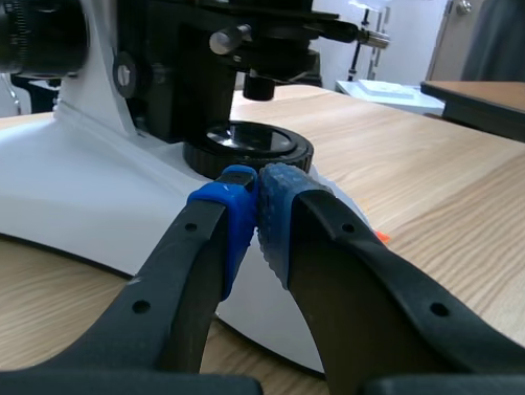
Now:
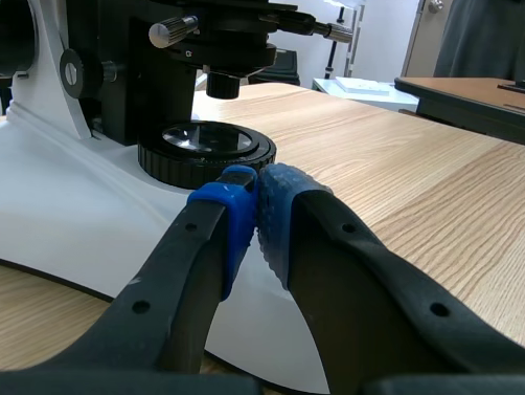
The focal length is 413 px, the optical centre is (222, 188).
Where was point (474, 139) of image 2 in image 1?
[501, 144]
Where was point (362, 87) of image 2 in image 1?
[386, 90]
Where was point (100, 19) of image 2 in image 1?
[151, 25]
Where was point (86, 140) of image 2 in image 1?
[132, 138]
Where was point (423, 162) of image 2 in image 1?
[449, 166]
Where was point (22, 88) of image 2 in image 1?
[71, 88]
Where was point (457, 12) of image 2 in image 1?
[487, 14]
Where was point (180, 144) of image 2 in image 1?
[223, 142]
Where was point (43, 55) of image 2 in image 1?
[93, 57]
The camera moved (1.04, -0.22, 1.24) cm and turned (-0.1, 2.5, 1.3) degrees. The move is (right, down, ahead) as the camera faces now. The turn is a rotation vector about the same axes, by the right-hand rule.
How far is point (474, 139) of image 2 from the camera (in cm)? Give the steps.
Same point in image 1: (501, 144)
Lens distortion: small
Corrected for the turn = (501, 144) rotated by (0.1, -2.5, -1.3) degrees = (475, 139)
Parallax in x = 475 - 474 = 1 px, too small to triangulate
Depth by eye ≈ 55.7 cm
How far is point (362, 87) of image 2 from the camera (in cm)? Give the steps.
Same point in image 1: (386, 90)
Lens distortion: small
Corrected for the turn = (386, 90) rotated by (0.1, -2.5, -1.3) degrees = (363, 87)
Parallax in x = 363 - 362 = 1 px, too small to triangulate
Depth by eye ≈ 153.7 cm
